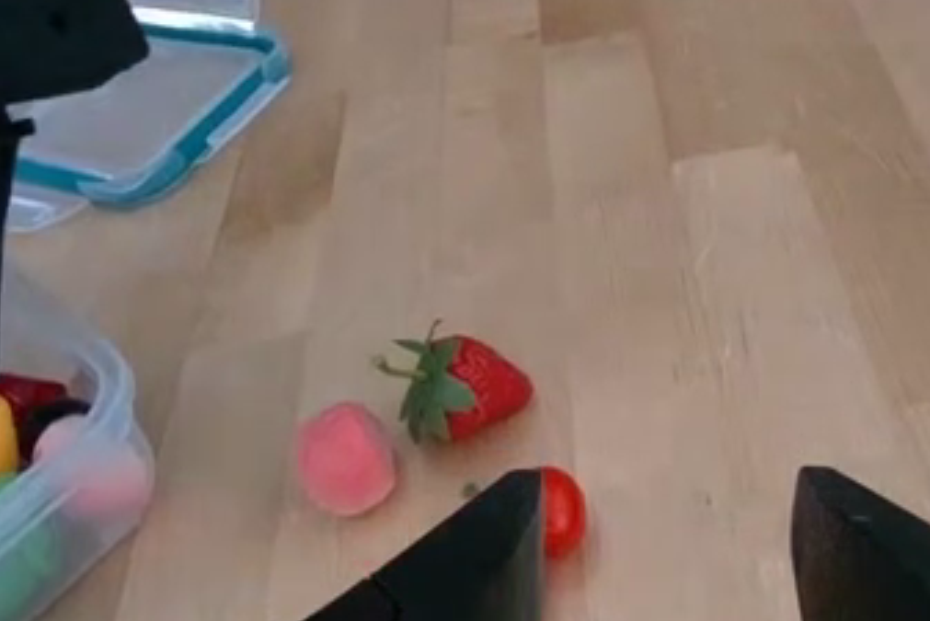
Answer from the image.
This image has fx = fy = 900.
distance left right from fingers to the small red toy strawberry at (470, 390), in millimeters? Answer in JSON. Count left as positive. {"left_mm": 47}
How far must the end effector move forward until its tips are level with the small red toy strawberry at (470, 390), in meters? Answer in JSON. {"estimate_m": 0.148}
